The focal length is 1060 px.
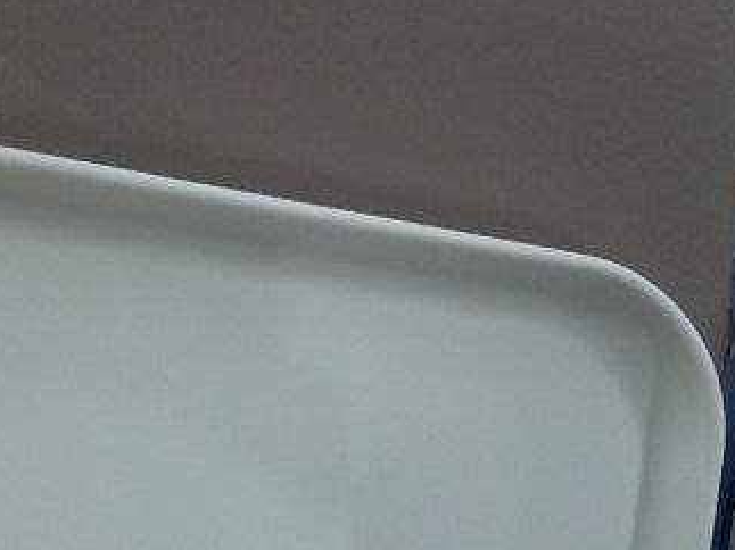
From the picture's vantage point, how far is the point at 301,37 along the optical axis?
0.21 meters

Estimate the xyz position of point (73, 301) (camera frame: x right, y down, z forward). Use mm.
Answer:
(-55, 5, 198)

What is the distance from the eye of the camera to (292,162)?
20.8 centimetres

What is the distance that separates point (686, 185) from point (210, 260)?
0.10 metres

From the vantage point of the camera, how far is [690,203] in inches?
8.89

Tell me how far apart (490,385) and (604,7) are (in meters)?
0.08

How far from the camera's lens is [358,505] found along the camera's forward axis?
209mm

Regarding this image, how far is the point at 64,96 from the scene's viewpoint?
199 mm

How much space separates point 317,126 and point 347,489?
0.07 metres

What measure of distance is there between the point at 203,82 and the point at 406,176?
44mm

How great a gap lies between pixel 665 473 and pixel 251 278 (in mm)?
93

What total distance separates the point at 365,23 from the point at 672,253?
81 millimetres

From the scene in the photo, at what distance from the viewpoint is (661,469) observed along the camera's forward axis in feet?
0.72

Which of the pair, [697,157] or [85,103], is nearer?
[85,103]

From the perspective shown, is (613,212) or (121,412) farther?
(613,212)

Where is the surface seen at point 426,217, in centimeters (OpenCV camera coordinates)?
(1.2, -1.2, 21.4)

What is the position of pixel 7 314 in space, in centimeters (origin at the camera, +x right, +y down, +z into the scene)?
(-6.7, 0.7, 19.6)

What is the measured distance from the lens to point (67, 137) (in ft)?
0.66

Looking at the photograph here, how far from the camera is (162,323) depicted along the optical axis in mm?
201

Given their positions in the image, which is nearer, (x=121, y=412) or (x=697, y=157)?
(x=121, y=412)

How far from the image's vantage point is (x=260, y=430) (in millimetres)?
205
